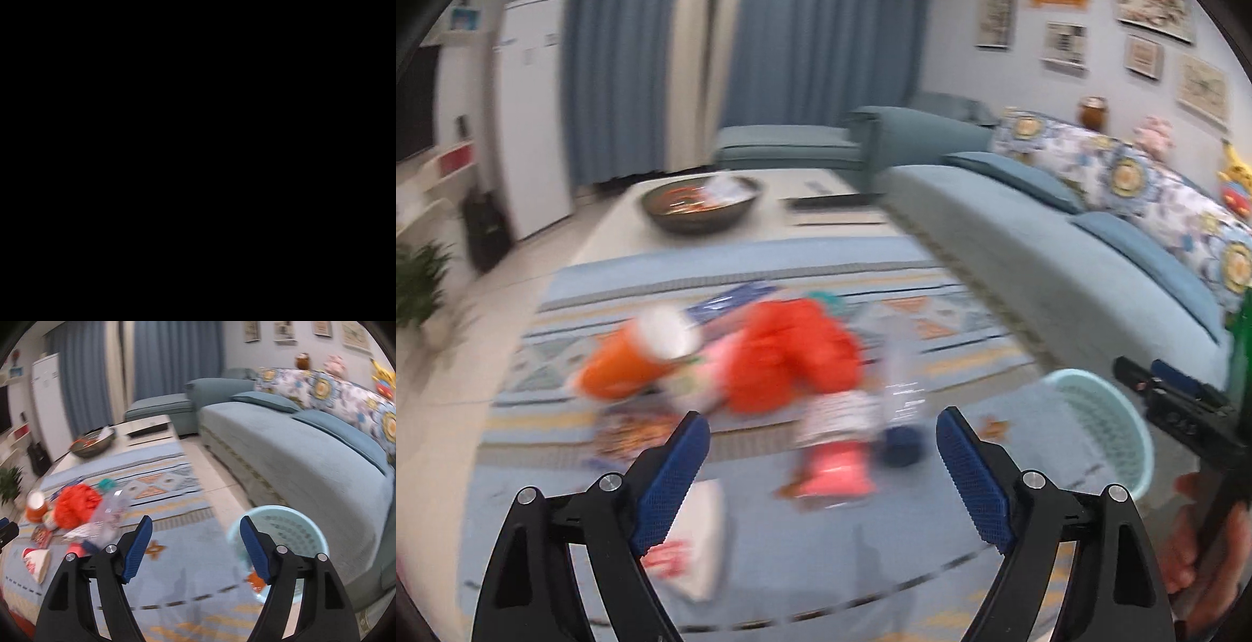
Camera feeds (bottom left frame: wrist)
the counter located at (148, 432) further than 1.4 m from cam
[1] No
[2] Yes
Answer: 1
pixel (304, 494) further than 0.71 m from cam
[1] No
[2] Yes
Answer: 1
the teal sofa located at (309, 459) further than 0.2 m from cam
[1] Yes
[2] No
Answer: 1
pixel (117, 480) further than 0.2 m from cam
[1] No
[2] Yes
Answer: 2
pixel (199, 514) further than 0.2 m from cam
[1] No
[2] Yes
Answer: 2
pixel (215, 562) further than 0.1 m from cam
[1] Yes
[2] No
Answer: 1
